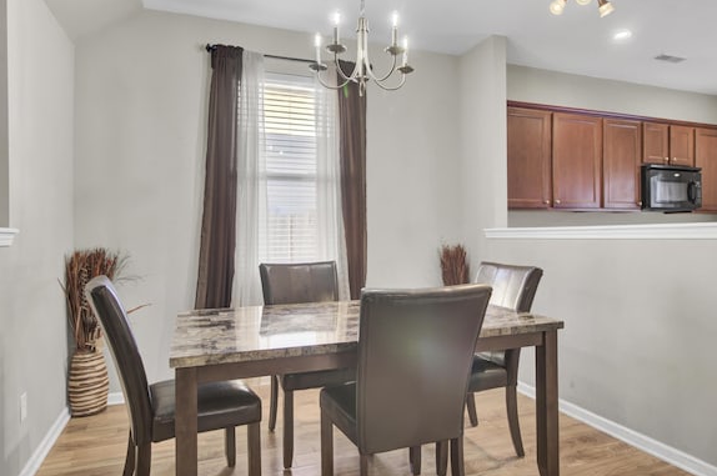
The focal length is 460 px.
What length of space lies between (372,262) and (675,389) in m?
2.32

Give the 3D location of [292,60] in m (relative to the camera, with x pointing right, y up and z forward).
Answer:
(-0.53, 1.43, 3.72)

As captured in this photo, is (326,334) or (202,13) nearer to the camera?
(326,334)

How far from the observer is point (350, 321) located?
6.64 feet

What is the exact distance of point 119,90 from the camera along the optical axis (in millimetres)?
3339

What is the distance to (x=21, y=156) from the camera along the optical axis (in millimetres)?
2299

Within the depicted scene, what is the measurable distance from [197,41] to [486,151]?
2457 mm

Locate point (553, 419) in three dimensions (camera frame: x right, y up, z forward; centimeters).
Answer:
(89, -82, 205)

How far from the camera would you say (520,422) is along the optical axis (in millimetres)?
2851

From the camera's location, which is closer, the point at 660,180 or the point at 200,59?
the point at 200,59

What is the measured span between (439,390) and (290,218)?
2.33 meters

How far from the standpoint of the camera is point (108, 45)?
10.9 ft

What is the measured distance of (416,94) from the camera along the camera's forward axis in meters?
4.15

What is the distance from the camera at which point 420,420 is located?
169 centimetres

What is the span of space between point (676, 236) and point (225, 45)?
10.7 feet

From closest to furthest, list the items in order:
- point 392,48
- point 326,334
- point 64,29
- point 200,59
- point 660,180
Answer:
point 326,334, point 392,48, point 64,29, point 200,59, point 660,180

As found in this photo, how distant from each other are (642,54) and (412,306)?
4.11 m

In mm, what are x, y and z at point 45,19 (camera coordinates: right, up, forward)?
(-1787, 1248, 2668)

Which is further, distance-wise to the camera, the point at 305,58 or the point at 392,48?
the point at 305,58

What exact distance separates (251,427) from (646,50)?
4523 mm

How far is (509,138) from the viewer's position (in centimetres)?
406

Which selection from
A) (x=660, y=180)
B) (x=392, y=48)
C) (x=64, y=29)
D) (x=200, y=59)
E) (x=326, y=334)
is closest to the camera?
(x=326, y=334)

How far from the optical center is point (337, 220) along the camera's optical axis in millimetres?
3781
